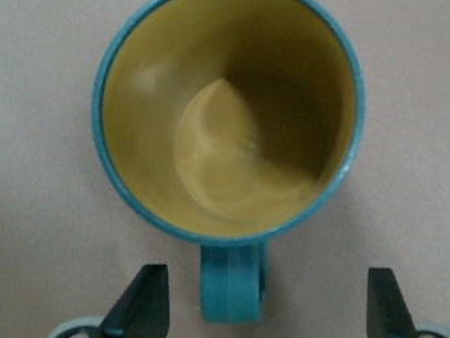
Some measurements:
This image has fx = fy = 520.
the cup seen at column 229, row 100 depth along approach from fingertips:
8.8 centimetres.
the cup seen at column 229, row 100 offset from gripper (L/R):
Left: 2.3 centimetres.
